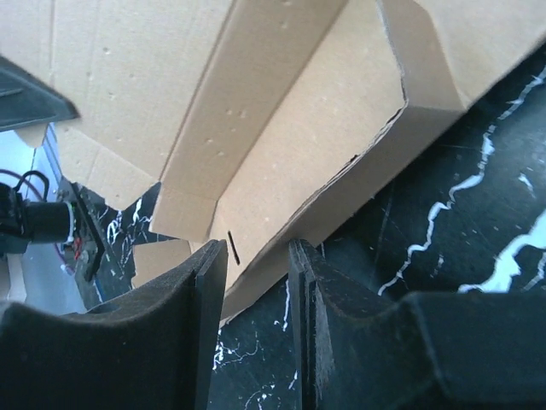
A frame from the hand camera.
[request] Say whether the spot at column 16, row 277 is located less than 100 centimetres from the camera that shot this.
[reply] yes
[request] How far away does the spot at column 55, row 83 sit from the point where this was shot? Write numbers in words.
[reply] twenty-two centimetres
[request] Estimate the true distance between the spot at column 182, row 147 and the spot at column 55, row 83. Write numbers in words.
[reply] nine centimetres
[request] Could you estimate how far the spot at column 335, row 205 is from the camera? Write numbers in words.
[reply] fifteen centimetres
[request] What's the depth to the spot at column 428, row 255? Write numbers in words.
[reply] seventeen centimetres
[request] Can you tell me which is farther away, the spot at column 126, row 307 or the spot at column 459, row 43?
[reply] the spot at column 459, row 43
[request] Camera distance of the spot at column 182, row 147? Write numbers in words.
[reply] twenty-three centimetres
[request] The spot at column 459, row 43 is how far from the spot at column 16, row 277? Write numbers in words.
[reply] ninety-four centimetres
